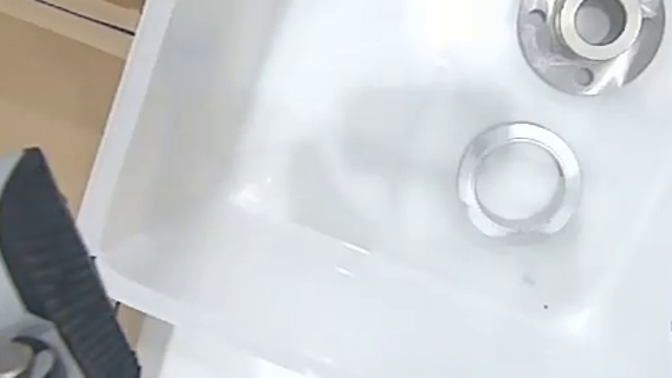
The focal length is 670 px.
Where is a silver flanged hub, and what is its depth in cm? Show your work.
Position in the image: (592, 10)
Endpoints: (518, 21), (662, 21)
Span in pixels = 662 - 518 = 144 px
Real span ≈ 5.4 cm
Distance = focal length · real span / span in pixels = 670 · 5.4 / 144 = 25.1 cm
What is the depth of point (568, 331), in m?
0.287
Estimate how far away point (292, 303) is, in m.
0.246
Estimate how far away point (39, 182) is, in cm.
10.6
